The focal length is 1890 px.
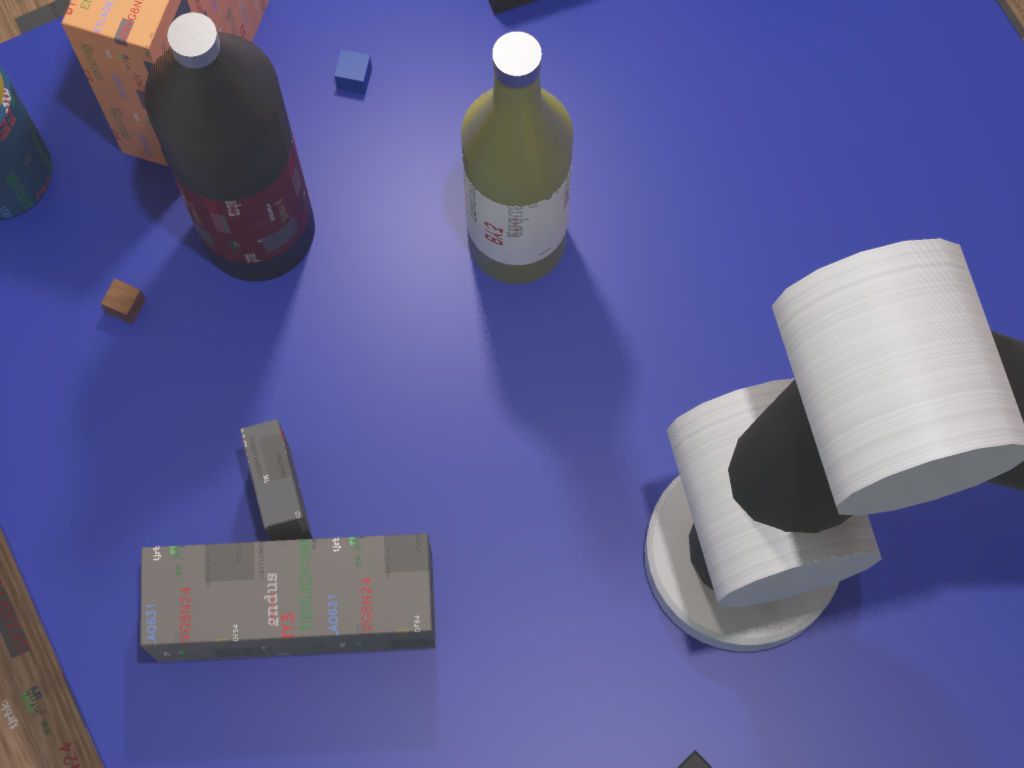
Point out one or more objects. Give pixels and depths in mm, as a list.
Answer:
- cube (123, 301): 1418 mm
- bottle (517, 168): 1256 mm

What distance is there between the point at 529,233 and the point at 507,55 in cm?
20.6

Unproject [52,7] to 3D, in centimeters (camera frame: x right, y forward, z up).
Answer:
(-54.5, 224.6, 44.6)

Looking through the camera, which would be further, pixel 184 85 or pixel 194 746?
pixel 194 746

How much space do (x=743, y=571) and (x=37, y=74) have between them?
0.718m

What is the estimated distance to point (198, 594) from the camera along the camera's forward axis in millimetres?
1302

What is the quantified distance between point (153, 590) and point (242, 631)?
0.069 metres

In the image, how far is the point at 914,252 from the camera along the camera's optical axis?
0.984 meters

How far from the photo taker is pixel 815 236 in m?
1.456

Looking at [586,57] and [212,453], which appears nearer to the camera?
[212,453]

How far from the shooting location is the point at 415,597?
130.1cm

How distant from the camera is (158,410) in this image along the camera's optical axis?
1.415 m

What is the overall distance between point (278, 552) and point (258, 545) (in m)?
0.015

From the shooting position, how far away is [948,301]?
98.0cm

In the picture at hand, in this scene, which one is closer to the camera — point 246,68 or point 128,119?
point 246,68

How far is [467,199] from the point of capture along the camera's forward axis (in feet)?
4.433

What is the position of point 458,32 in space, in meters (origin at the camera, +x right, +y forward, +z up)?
(-0.043, 1.511, 0.280)

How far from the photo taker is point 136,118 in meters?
1.401
